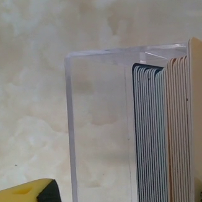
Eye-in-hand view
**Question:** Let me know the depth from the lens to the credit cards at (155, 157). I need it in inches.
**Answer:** around 3.6 inches

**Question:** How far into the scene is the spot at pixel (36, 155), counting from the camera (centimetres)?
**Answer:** around 19.6 centimetres

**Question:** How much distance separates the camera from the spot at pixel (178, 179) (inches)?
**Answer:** around 3.4 inches

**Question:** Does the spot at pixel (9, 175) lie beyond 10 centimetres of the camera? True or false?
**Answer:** true

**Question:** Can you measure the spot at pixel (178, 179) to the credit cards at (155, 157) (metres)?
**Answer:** around 0.012 metres

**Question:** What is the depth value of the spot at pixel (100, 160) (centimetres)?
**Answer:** around 17.4 centimetres

